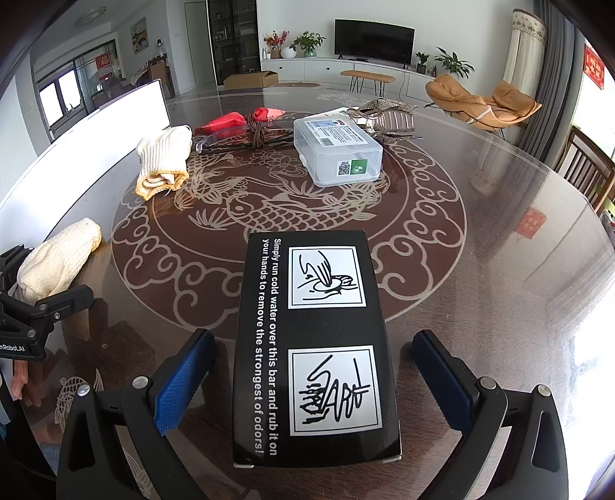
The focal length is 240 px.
I want to know how far the black printed box at [315, 346] is from the camera. Answer: Looks like 8.2 centimetres.
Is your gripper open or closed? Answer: Open
What's the camera depth reading for the spot at pixel [468, 339]? Answer: It's about 11.2 centimetres away.
Tell me the distance from the viewpoint to the spot at [388, 117]. Answer: About 20.2 centimetres from the camera.
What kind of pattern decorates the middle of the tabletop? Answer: It has a round dark brown design with pale swirls and scaly, leafy shapes.
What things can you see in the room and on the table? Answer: Boxes, gloves, a table, a TV, plants and chairs
